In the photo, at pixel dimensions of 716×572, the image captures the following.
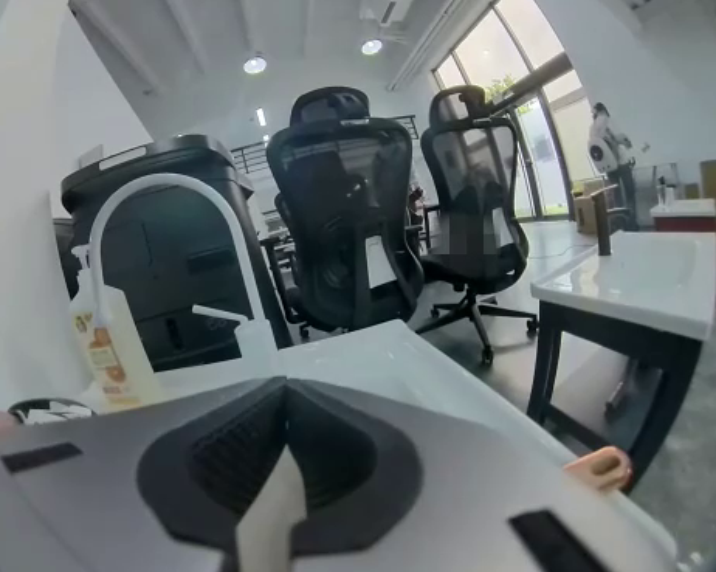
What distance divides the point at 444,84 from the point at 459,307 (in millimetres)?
5957

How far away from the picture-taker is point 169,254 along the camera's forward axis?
43.7 cm

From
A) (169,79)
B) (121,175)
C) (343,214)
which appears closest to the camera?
(121,175)

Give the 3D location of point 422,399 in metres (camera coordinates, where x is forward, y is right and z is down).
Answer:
(0.284, 0.083, 0.138)

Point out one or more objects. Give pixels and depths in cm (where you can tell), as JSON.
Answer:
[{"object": "soap bottle", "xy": [107, 337], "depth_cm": 22.8}, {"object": "handle", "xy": [600, 465]}, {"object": "office chairs", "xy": [343, 220], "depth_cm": 71.6}, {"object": "faucet", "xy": [239, 241], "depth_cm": 29.0}]

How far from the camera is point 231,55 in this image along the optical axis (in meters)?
3.047

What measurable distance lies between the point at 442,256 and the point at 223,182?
87.8 cm

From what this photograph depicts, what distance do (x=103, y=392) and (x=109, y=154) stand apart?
2.225 metres

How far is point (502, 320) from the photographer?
135.7 cm

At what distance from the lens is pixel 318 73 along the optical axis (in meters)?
4.088

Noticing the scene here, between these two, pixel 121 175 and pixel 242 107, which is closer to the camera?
pixel 121 175

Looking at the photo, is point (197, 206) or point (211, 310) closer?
point (211, 310)

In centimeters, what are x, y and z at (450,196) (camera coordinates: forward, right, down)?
(91.8, 38.3, -35.1)

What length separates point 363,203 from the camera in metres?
0.722

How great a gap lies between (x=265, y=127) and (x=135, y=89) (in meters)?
3.150

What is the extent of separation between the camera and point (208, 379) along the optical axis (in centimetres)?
35.6

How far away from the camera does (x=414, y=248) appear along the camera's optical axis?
0.958m

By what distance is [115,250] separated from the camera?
368mm
